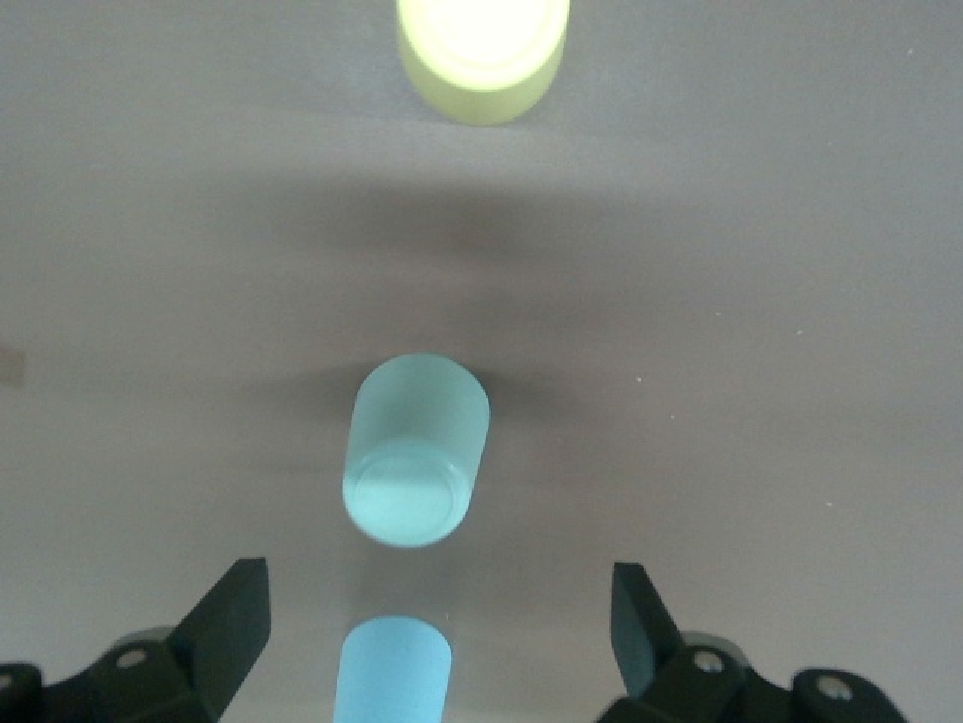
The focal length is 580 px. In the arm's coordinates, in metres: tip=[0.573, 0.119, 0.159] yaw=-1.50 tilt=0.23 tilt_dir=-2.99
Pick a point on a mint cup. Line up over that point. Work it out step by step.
Mint cup: at (419, 417)
Spot straight below the gripper: (455, 397)
Offset right in the image ≈ -0.016 m
Offset up in the image ≈ -0.001 m
Image right, in the arm's axes = (cos(yaw), sin(yaw)) = (cos(-1.50), sin(-1.50)) = (0.071, -0.997)
Image up, in the arm's axes = (-sin(yaw), cos(yaw)) = (0.997, 0.071)
Move = offset right · image right + offset up · image up = -0.016 · (0.071, -0.997) + (-0.001) · (0.997, 0.071) = (-0.002, 0.016) m
Target = tip + move = (0.573, 0.119) + (-0.002, 0.016) = (0.571, 0.135) m
Distance to move = √((-0.002)² + 0.016²) = 0.016 m
Lined up before moving (within 0.02 m)? 0.016 < 0.02, so yes
